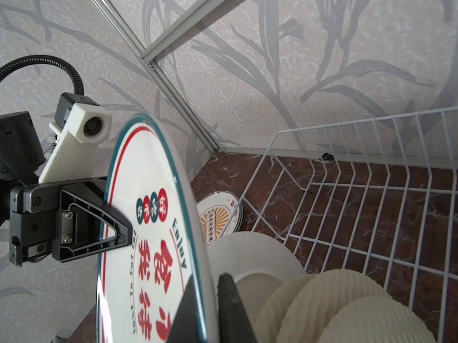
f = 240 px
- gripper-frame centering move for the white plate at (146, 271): Left by 4.2 cm, down by 5.1 cm
